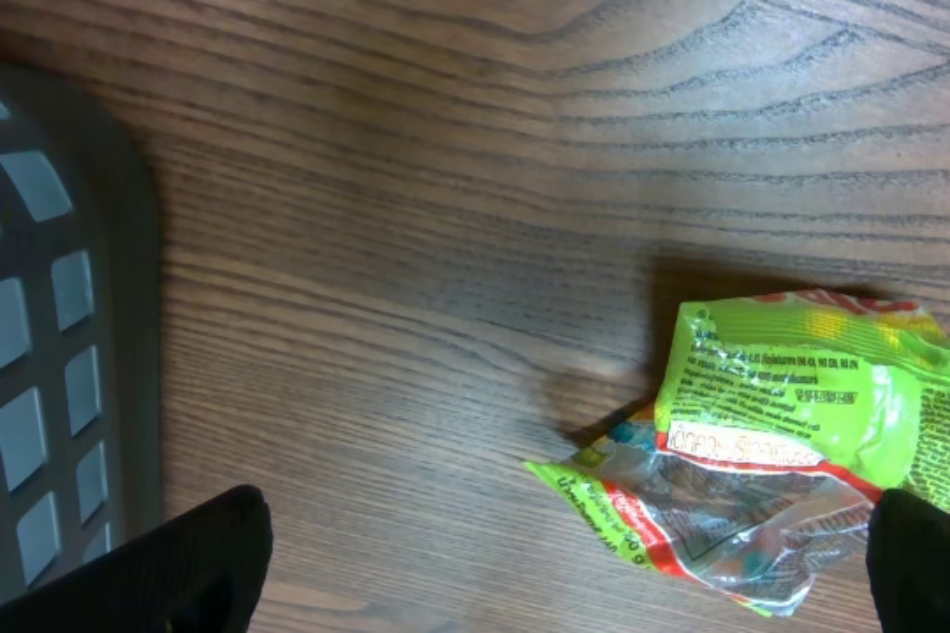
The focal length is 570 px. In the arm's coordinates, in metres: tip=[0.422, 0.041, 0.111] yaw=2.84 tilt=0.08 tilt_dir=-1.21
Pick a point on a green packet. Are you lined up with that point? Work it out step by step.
Green packet: at (818, 410)
Spot straight below the gripper: (577, 284)
Offset right in the picture ≈ 0.071 m
Offset up in the picture ≈ -0.019 m
Picture right, in the arm's axes = (cos(yaw), sin(yaw)) = (cos(2.84), sin(2.84)) = (-0.955, 0.297)
Picture up, in the arm's axes = (-sin(yaw), cos(yaw)) = (-0.297, -0.955)
Move = offset right × picture right + offset up × picture up = 0.071 × (-0.955, 0.297) + (-0.019) × (-0.297, -0.955) = (-0.062, 0.039) m
Goal = tip + move = (0.422, 0.041) + (-0.062, 0.039) = (0.360, 0.080) m
Length of the move = √((-0.062)² + 0.039²) = 0.073 m
Lined up (within 0.02 m)? 0.073 ≥ 0.02, so no
